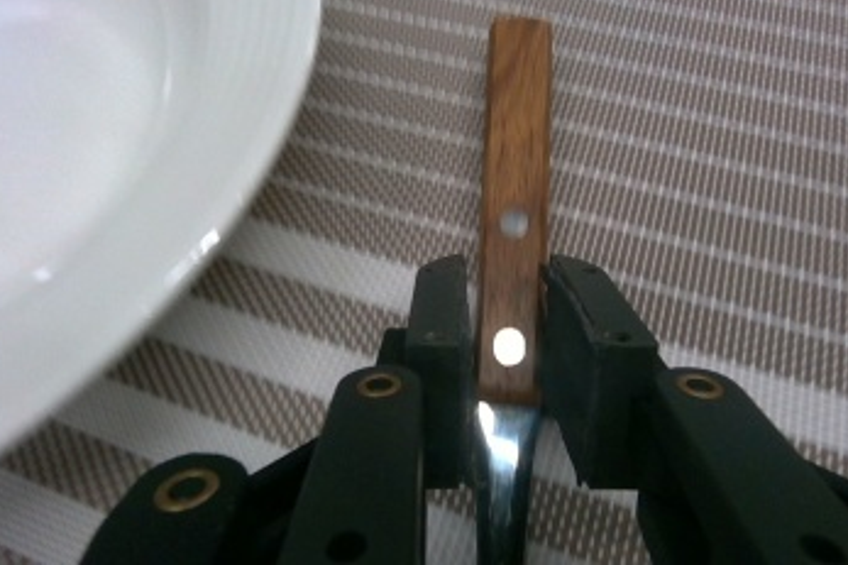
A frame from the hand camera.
the wooden handle grasp width - 0.5 inches
the wooden handle vs the striped placemat farther - the striped placemat
range to the white plate - 5.5 inches
